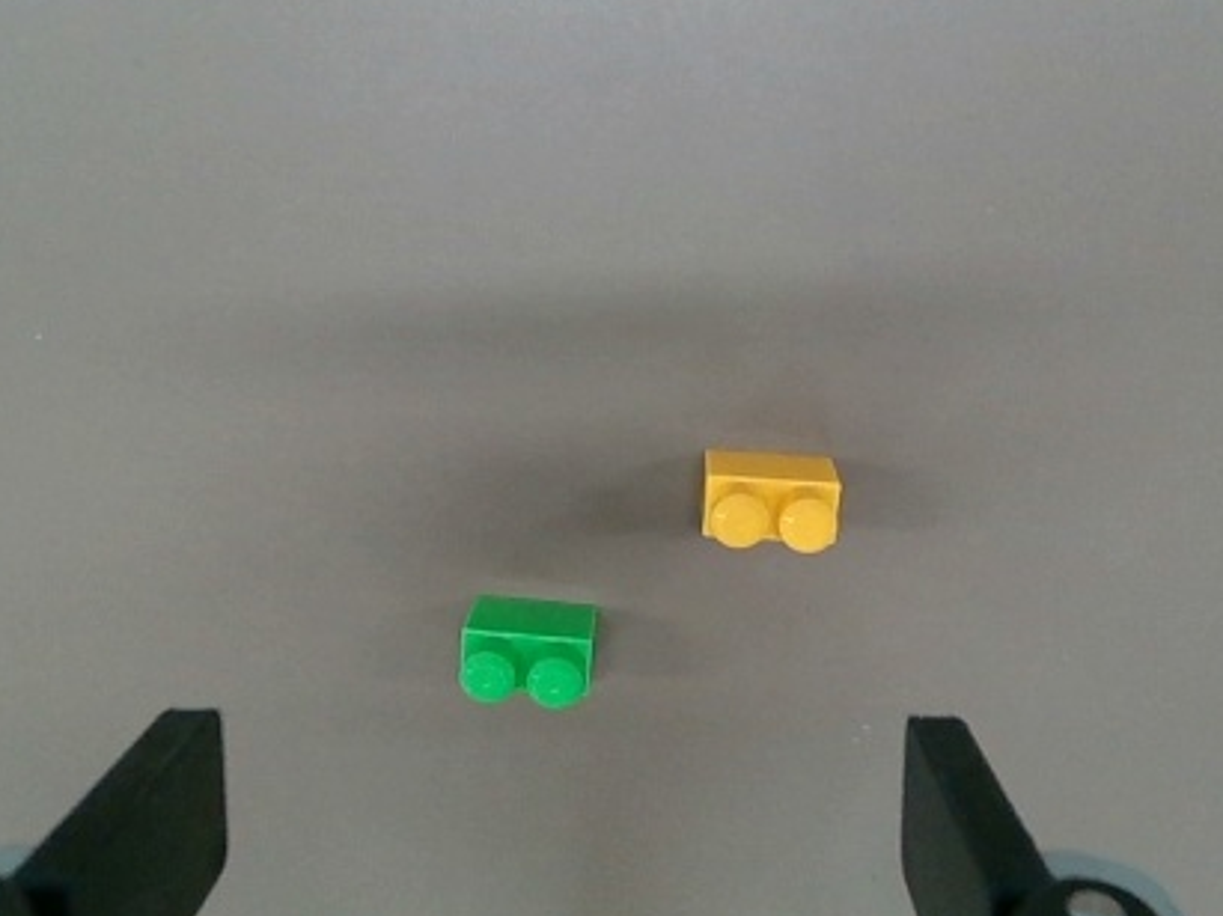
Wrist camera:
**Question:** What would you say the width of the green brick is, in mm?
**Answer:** 43 mm

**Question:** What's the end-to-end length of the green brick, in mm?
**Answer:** 64 mm

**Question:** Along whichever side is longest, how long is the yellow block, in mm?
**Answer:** 60 mm

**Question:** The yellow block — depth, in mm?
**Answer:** 529 mm

